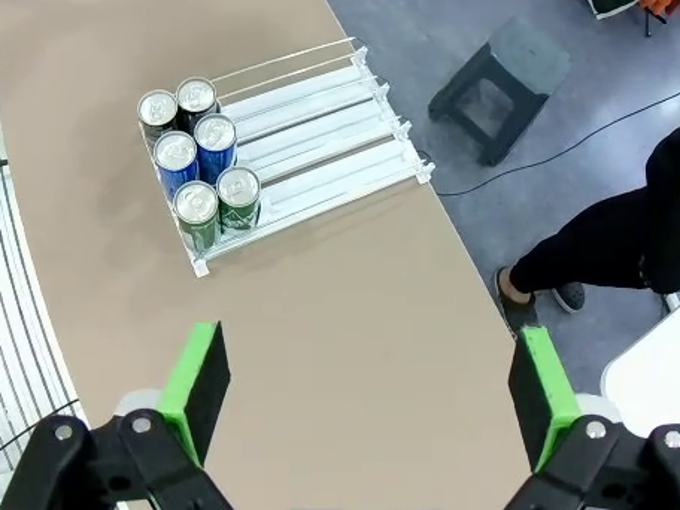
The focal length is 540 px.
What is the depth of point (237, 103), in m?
0.807
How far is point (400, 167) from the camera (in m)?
0.823
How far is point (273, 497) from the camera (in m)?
0.616
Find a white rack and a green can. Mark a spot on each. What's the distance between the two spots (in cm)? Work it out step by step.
White rack: pixel (322, 137), depth: about 81.5 cm
Green can: pixel (197, 199), depth: about 60.0 cm
Gap across the image: about 15.9 cm
Depth gap = 81.5 - 60.0 = 21.5 cm
Straight-line distance = sqrt(gap across the image^2 + depth gap^2) = sqrt(15.9^2 + 21.5^2) = 26.7 cm
